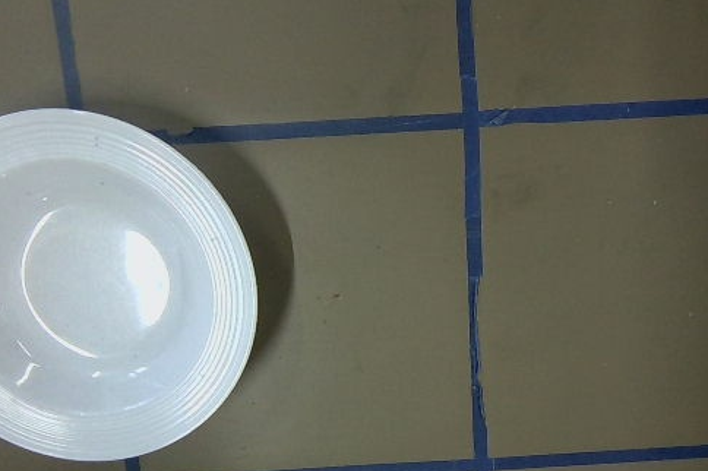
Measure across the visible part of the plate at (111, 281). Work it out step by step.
Real span ~ 21.7 cm
Opposite edges: (110, 119), (110, 458)
Span in pixels = 458 - 119 = 339 px
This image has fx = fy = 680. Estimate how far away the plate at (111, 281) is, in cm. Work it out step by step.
Depth = focal length * real span / span in pixels = 680 * 21.7 / 339 = 43.5 cm
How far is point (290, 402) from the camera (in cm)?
46.9
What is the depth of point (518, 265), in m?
0.45
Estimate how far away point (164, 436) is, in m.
0.44
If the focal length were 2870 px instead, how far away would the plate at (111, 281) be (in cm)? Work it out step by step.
Depth = focal length * real span / span in pixels = 2870 * 21.7 / 339 = 183.7 cm
